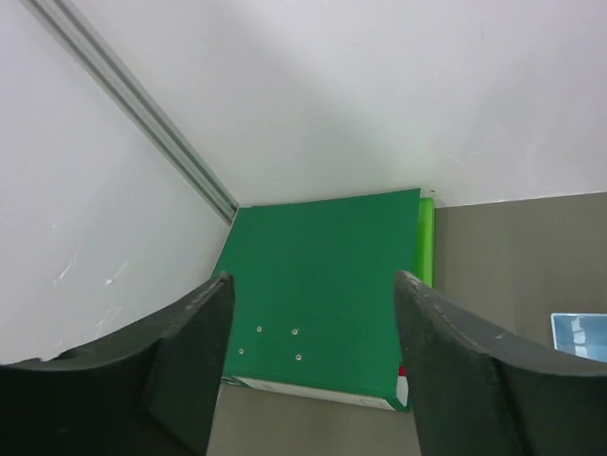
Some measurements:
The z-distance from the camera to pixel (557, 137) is 44.6 cm.
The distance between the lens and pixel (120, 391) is 6.5 cm.
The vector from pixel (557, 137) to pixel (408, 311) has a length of 43.7 cm.
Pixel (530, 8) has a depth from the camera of 35.2 cm.
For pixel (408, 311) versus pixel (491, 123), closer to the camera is pixel (408, 311).
